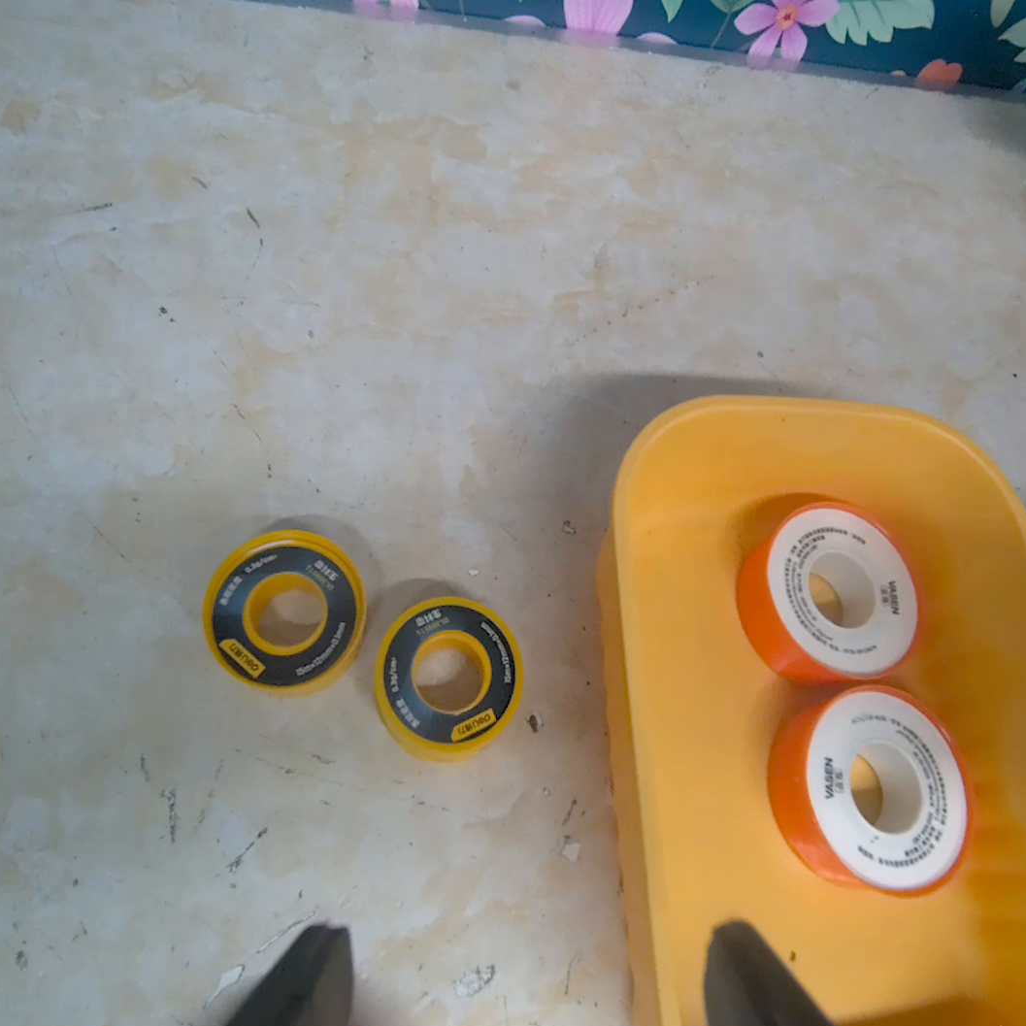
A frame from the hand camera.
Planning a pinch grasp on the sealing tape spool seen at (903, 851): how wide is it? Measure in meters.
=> approximately 0.072 m
